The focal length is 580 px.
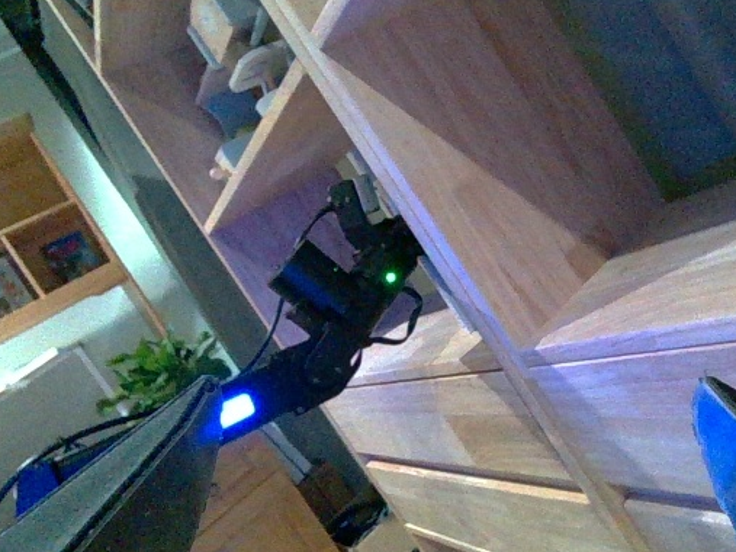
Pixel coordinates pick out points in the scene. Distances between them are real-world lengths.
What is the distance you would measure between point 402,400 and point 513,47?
1.486ft

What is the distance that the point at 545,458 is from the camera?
57.1 centimetres

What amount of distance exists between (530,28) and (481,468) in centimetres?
51.3

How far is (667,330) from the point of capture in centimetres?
37.3

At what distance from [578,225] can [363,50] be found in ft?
0.903

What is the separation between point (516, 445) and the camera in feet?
1.979

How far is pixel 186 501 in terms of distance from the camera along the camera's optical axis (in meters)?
0.089

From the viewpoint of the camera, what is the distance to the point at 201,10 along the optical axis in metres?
0.764

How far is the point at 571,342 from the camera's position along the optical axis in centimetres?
45.4

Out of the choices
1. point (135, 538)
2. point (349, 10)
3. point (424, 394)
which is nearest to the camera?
point (135, 538)

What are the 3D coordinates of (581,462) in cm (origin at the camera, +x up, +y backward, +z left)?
(-17.4, -52.6, -19.8)

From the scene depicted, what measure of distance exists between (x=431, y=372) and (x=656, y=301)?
0.971 feet

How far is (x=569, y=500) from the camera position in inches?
22.56

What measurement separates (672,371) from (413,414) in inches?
16.86

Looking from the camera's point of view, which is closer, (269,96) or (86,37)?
(269,96)

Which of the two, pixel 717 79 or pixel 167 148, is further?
pixel 167 148

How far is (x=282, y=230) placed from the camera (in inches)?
42.53

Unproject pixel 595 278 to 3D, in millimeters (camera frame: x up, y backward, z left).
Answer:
(-2, -557, -225)

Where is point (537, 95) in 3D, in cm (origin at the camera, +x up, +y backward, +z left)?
(19.2, -60.0, -18.1)

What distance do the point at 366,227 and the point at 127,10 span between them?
0.605 m

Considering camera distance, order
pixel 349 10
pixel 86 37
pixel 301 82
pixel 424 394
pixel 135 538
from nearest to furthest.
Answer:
1. pixel 135 538
2. pixel 349 10
3. pixel 301 82
4. pixel 424 394
5. pixel 86 37

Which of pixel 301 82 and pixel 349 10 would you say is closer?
pixel 349 10

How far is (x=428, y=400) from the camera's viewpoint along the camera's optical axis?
0.706 meters
